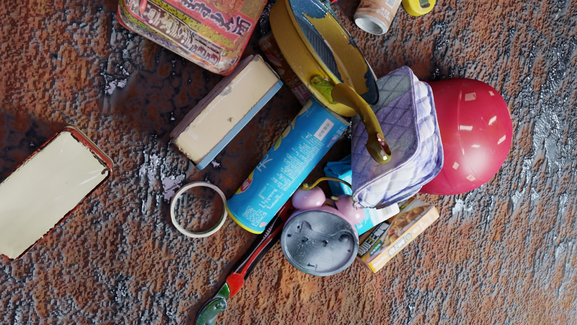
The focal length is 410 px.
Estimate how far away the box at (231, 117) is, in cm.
58.0
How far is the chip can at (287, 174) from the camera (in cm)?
60.3
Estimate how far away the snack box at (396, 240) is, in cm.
71.4
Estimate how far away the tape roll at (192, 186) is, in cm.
62.7
